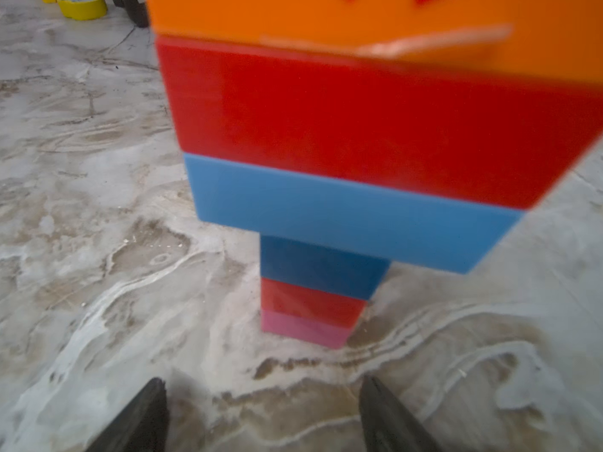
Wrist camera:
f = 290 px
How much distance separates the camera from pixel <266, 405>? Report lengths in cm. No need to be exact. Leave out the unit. 10
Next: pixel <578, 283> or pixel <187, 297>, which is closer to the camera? pixel <187, 297>
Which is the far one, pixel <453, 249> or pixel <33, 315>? pixel <33, 315>
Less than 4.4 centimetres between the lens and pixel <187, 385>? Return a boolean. false
